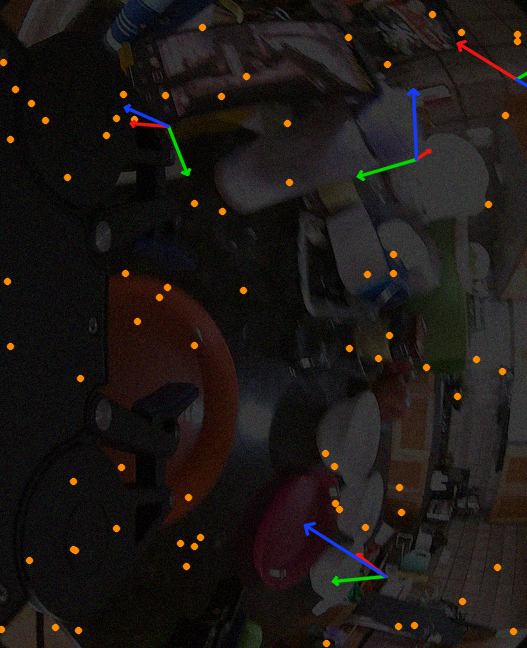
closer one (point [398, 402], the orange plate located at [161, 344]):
The orange plate located at [161, 344]
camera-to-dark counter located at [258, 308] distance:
31.7 cm
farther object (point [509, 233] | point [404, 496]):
Point [404, 496]
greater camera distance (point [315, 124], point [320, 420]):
Point [320, 420]
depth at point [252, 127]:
30.1 cm
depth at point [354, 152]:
19.4 cm
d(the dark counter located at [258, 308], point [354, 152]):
18.2 cm
